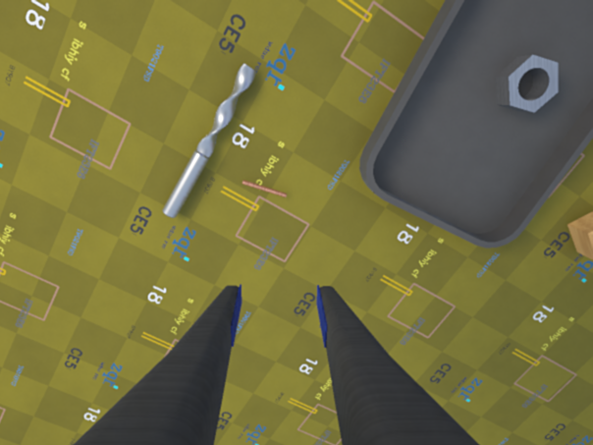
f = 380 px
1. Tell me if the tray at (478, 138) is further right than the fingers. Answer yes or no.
Yes.
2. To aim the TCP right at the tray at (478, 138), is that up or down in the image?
The gripper should go up.
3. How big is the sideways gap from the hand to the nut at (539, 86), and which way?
It comes to 17.8cm to the right.
